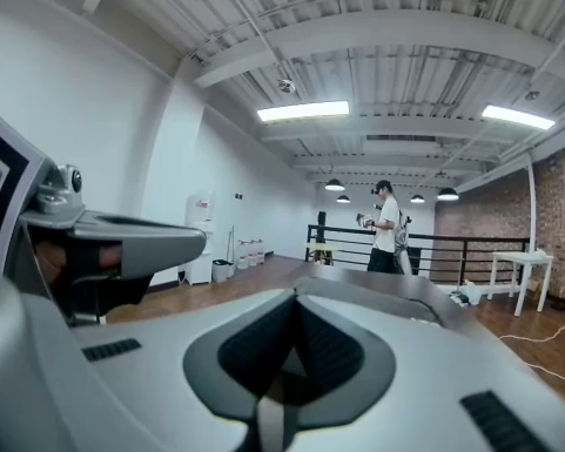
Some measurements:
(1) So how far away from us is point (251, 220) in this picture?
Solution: About 383.1 centimetres.
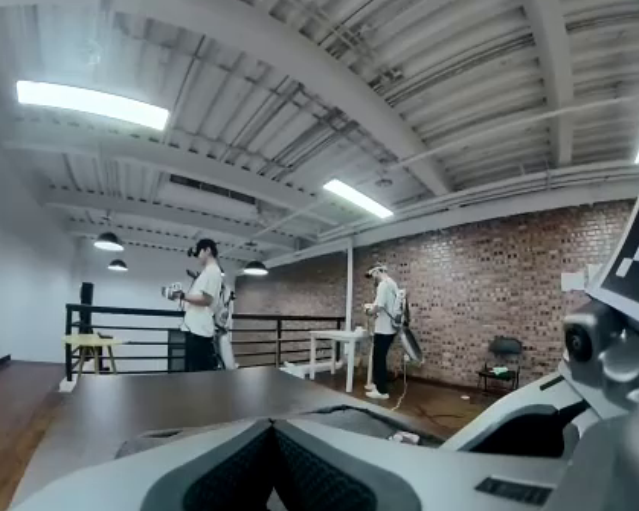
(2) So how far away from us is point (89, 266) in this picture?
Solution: About 386.9 centimetres.
